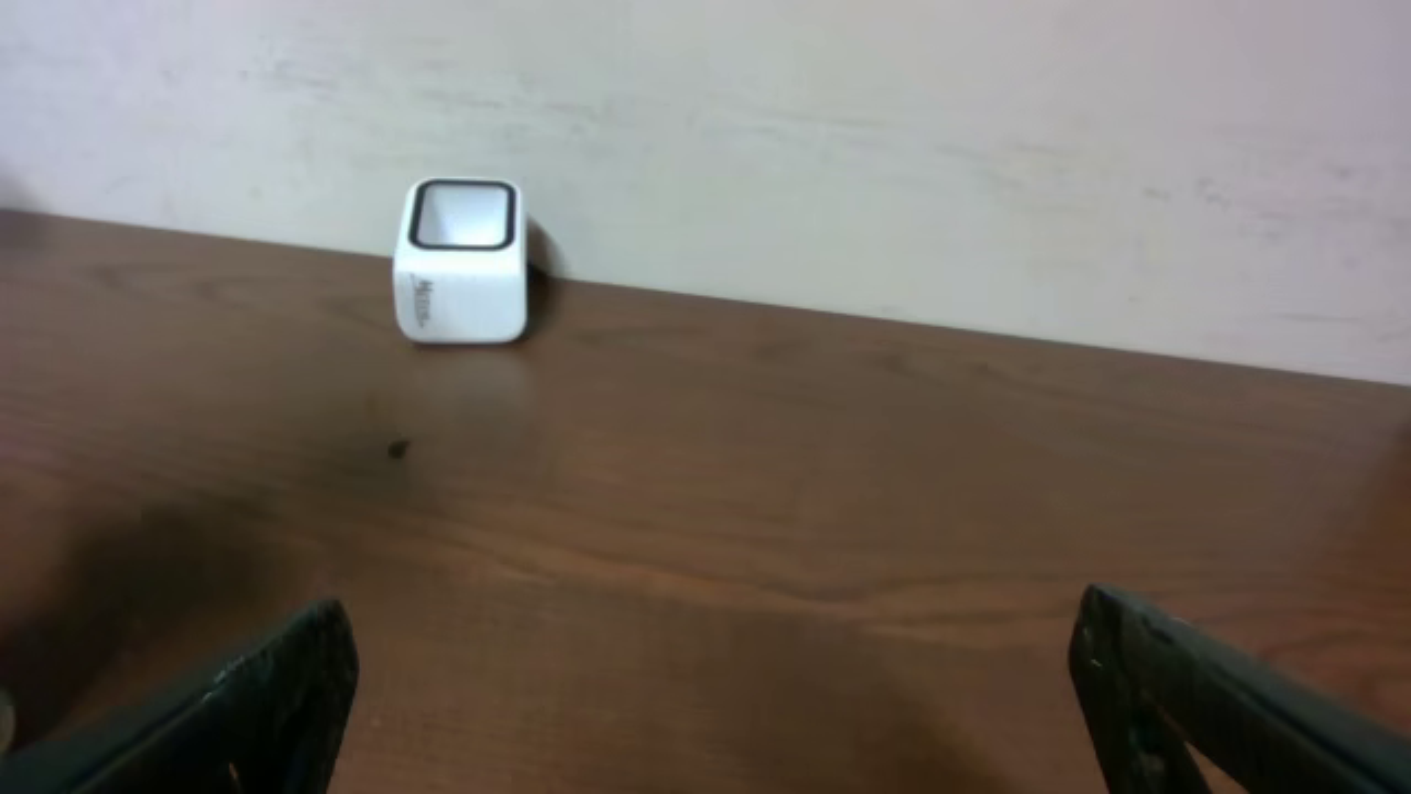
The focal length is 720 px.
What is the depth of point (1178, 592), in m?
0.35
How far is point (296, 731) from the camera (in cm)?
8.4
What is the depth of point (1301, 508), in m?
0.42
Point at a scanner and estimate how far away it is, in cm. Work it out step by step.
Position in the image: (461, 261)
Endpoints: (393, 262), (528, 262)
Span in the image = 528 - 393 = 135 px
Physical span ≈ 8.6 cm
Depth = focal length × physical span / span in the image = 720 × 8.6 / 135 = 45.9 cm
